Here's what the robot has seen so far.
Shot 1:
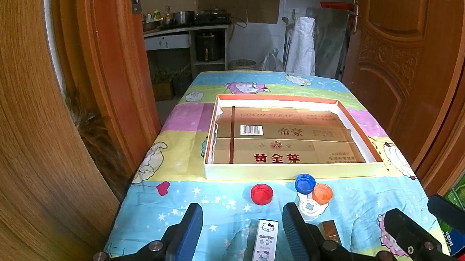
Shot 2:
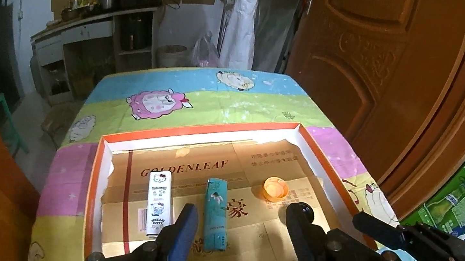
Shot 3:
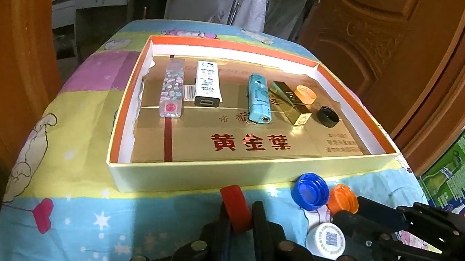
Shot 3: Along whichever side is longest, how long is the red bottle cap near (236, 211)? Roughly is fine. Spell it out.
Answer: Three centimetres
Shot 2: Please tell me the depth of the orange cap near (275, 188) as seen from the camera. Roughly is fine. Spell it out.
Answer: Twenty-three centimetres
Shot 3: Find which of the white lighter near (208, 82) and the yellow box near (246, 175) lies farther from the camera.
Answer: The white lighter
